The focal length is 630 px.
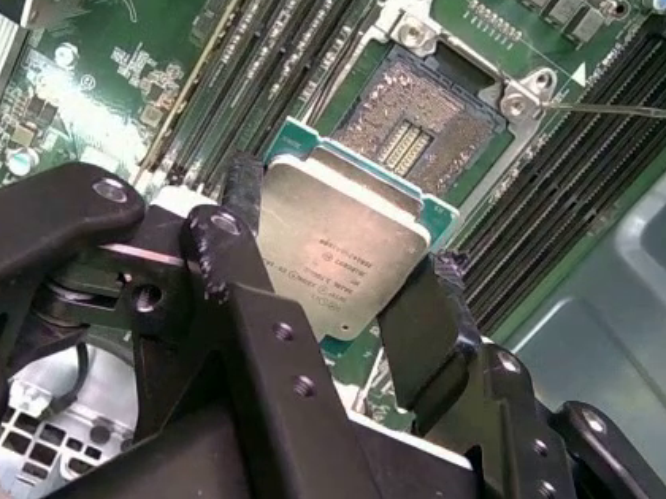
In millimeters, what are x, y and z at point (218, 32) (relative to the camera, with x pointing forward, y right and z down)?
(215, -40, -75)

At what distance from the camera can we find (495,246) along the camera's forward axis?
25.8 cm

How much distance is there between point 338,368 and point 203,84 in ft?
0.45

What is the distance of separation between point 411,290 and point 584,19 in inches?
5.05

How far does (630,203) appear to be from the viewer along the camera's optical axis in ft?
0.83

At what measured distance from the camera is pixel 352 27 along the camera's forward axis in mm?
218

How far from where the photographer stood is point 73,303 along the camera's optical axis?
97 millimetres

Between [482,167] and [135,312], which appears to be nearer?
[135,312]

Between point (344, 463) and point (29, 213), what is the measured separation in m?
0.06

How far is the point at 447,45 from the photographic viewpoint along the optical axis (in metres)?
0.22

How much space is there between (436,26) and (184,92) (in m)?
0.09

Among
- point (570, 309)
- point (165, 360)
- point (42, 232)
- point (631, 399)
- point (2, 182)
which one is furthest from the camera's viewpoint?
point (570, 309)

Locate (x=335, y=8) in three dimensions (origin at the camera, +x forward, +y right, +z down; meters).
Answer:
(0.215, 0.001, -0.082)

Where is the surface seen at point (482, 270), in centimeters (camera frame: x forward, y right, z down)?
(26.3, 6.1, 0.9)

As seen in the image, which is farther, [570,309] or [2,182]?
[570,309]

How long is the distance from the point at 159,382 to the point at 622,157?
20.5 cm

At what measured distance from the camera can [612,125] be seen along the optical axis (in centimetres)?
23.5

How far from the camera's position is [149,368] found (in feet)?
0.34

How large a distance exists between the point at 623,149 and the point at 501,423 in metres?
0.17

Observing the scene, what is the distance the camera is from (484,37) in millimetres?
223

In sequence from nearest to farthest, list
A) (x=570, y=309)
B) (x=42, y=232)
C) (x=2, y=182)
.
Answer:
(x=42, y=232) → (x=2, y=182) → (x=570, y=309)

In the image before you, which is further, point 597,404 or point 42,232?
point 597,404

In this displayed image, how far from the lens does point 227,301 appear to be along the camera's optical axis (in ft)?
0.29
